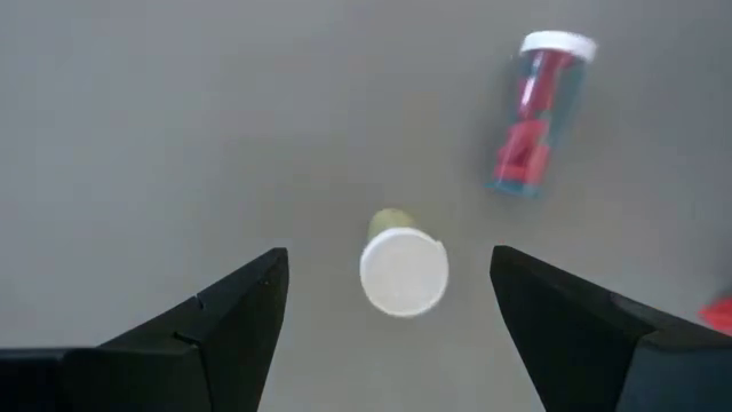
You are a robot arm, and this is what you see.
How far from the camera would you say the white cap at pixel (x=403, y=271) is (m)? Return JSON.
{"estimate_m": 0.102}
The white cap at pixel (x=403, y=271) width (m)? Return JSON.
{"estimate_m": 0.023}
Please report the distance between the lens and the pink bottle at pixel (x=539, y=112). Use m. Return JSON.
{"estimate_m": 0.141}
